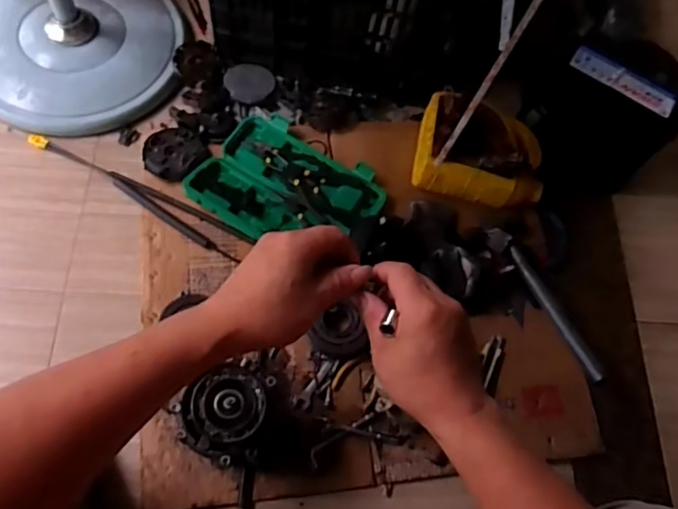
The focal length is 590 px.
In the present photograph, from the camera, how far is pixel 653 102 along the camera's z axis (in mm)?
963

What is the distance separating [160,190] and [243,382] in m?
0.436

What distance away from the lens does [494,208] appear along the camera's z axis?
1.044 meters

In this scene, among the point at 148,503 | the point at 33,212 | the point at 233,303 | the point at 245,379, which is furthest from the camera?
the point at 33,212

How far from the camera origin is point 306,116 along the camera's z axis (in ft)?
3.653

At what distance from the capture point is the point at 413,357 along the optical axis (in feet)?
1.359

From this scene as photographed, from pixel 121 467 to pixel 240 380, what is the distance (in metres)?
0.267

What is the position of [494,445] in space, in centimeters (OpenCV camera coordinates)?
(10.5, 13.0, 40.0)

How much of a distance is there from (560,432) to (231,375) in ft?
1.788

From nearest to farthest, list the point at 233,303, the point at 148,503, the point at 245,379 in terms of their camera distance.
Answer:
the point at 233,303 < the point at 245,379 < the point at 148,503

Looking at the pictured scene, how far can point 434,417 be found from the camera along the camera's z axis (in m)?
0.410

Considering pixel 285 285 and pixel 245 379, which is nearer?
pixel 285 285

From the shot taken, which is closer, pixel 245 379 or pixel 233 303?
pixel 233 303

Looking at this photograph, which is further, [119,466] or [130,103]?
[130,103]

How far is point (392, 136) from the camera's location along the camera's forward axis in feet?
3.604

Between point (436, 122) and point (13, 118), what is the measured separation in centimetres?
74.6

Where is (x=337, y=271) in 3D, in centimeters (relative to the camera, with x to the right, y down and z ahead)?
(-0.1, 1.3, 44.5)

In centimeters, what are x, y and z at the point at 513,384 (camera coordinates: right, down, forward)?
(28.2, 21.0, 95.4)

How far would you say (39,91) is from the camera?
106.5 centimetres

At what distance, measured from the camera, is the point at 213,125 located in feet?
3.495

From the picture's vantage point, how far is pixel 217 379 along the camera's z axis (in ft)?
2.355

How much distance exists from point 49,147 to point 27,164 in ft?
0.156

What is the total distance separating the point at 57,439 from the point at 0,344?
25.40 inches
